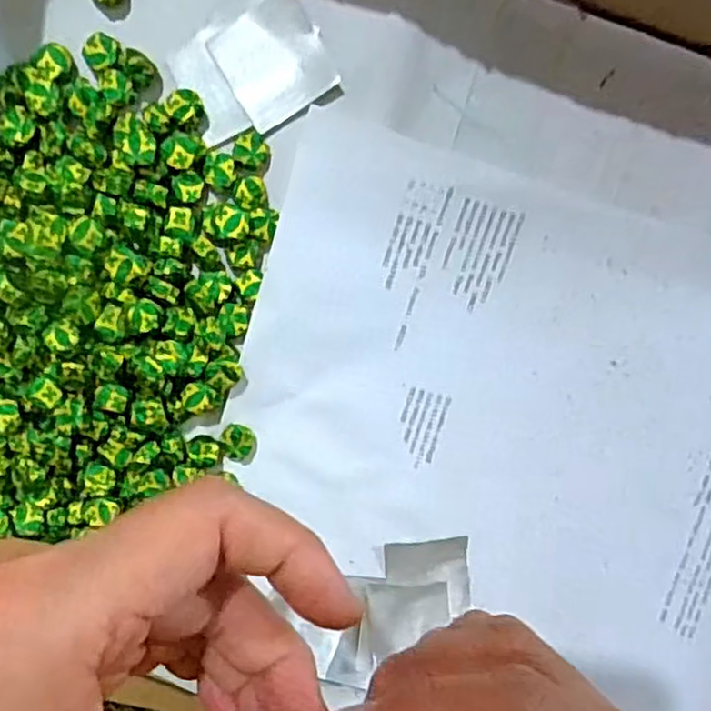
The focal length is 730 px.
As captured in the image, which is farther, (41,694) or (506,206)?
(506,206)

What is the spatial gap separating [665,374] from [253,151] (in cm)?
17.9

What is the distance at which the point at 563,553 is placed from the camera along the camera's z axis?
0.298m

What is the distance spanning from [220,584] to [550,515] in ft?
0.582

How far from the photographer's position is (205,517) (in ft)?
0.456

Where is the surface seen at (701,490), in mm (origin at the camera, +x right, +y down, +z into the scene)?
(139, 55, 303)

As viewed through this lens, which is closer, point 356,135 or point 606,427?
point 356,135

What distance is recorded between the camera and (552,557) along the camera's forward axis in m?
0.298

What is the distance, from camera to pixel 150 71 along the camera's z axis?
0.829 feet

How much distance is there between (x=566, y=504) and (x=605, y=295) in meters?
0.083

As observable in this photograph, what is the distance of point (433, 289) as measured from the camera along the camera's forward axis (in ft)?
0.923

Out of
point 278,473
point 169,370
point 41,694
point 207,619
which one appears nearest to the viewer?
point 41,694

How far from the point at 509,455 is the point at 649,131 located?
13.4 centimetres

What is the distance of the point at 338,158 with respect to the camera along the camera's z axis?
0.263 metres

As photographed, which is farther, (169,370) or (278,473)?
(278,473)

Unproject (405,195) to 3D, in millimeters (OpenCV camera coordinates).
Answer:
(18, -57, 272)

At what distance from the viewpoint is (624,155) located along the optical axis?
295mm

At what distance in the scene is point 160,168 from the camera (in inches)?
10.02

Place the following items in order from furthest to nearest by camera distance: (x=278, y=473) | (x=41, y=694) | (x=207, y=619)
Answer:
(x=278, y=473)
(x=207, y=619)
(x=41, y=694)

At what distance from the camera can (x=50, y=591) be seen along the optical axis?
0.121 meters

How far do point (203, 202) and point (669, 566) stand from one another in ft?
0.771

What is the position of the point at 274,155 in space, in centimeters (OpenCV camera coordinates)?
(-3.0, -7.2, 26.8)

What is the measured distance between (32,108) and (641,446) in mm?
258
